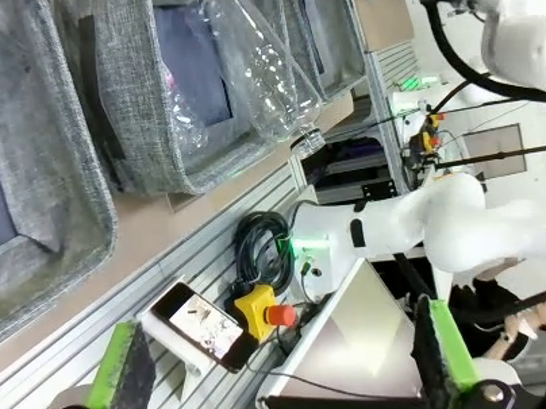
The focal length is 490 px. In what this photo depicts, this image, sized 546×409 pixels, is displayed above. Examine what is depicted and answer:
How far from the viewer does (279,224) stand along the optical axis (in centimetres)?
94.1

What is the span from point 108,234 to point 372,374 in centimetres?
87.4

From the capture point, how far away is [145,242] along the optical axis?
0.486m

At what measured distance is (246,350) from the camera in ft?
2.190

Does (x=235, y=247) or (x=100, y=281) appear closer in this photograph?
(x=100, y=281)

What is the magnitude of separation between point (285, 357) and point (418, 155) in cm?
143.0

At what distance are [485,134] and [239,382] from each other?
2.314 m

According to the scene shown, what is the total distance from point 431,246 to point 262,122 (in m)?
0.412

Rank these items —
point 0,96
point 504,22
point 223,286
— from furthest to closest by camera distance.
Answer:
point 223,286 > point 504,22 > point 0,96

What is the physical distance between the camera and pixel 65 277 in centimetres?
31.7

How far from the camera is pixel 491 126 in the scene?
271.3 cm

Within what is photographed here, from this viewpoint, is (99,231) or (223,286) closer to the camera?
(99,231)

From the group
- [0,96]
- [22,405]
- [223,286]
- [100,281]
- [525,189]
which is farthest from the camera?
[525,189]

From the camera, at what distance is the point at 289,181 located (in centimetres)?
106.7

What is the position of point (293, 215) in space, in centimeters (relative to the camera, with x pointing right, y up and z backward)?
(4.4, -2.3, -102.6)

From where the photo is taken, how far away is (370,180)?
2314 mm

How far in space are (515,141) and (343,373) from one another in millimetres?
2113

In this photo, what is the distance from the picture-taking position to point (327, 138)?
2.073 meters

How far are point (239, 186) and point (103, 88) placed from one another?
288mm

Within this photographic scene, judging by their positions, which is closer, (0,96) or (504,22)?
(0,96)

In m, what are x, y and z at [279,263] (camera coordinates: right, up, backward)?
(0.012, -0.114, -0.936)

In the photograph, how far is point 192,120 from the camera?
56.5 cm

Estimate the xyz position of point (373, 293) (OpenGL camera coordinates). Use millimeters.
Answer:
(256, -226, -1214)
